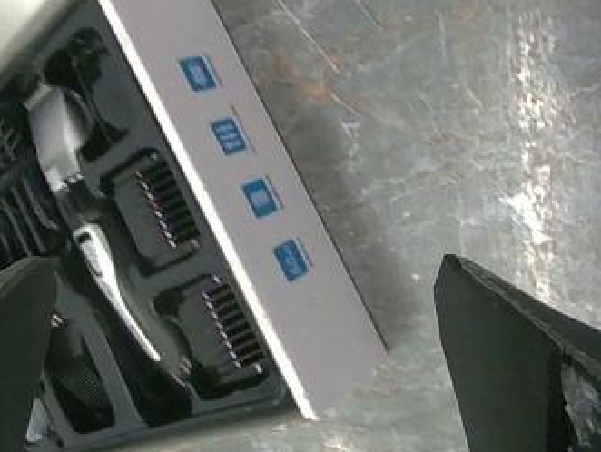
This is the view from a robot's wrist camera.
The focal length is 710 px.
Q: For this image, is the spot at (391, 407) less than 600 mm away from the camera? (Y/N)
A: Y
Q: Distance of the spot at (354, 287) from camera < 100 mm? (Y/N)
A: N
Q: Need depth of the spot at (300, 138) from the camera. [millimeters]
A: It's 317 mm away.
